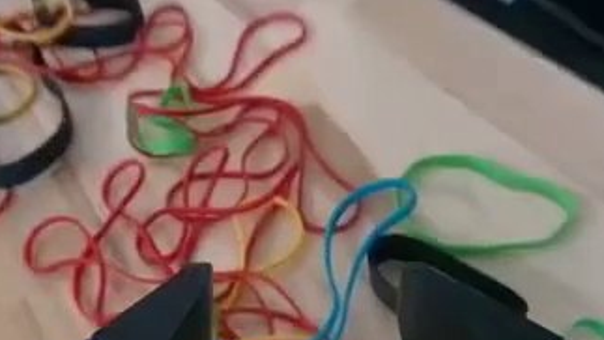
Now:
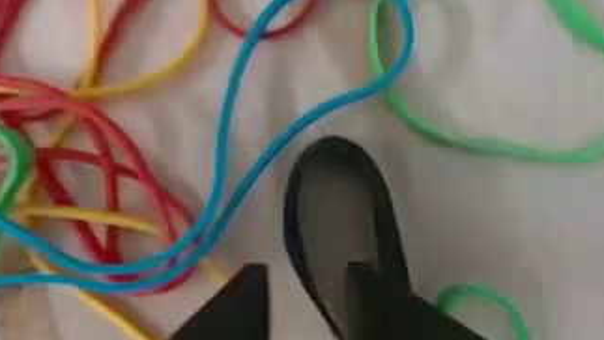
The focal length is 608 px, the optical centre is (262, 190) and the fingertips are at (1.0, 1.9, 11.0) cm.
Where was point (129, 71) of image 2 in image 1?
[265, 263]
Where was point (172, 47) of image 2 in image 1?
[286, 246]
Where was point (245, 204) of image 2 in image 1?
[354, 316]
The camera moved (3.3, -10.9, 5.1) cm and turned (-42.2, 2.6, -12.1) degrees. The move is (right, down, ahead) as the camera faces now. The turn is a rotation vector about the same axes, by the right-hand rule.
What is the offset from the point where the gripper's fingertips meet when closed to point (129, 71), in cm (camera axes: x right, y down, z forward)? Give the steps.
Match in image 1: (265, 263)
Lens distortion: small
Without the rotation = (265, 263) rotated by (42.2, -2.6, 12.1) degrees = (272, -242)
Parallax in y = -242 - 71 = -313 px
Pixels from centre = -242 - 190 = -432 px
Depth = (focal length * move down - pixels from centre * move ahead) / parallax = (608 * (-10.9) - (-432) * 5.1) / (-313) = (-6627.2 - (-2203.2)) / (-313) = -4424 / (-313) = 14.1 cm
Right of the camera = (x - centre x) * depth / focal length = (129 - 262) * 14.1 / 608 = -3.1 cm
Down from the camera = (y - centre y) * depth / focal length = (71 - 190) * 14.1 / 608 = -2.8 cm
Offset = (right, down, depth) - fingertips = (-3.1, -2.8, 14.1) - (1.0, 1.9, 11.0) = (-4.1, -4.7, 3.1) cm
Would closing now pinch that exact spot? no
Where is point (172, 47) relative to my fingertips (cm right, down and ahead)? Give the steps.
Match in image 1: (286, 246)
Lens distortion: small
Without the rotation = (286, 246) rotated by (42.2, -2.6, 12.1) degrees = (302, -261)
Parallax in y = -261 - 47 = -308 px
Pixels from centre = -261 - 190 = -451 px
Depth = (focal length * move down - pixels from centre * move ahead) / parallax = (608 * (-10.9) - (-451) * 5.1) / (-308) = (-6627.2 - (-2300.1)) / (-308) = -4327.1 / (-308) = 14.0 cm
Right of the camera = (x - centre x) * depth / focal length = (172 - 262) * 14.0 / 608 = -2.1 cm
Down from the camera = (y - centre y) * depth / focal length = (47 - 190) * 14.0 / 608 = -3.3 cm
Offset = (right, down, depth) - fingertips = (-2.1, -3.3, 14.0) - (1.0, 1.9, 11.0) = (-3.1, -5.2, 3.0) cm
Would closing now pinch that exact spot? no
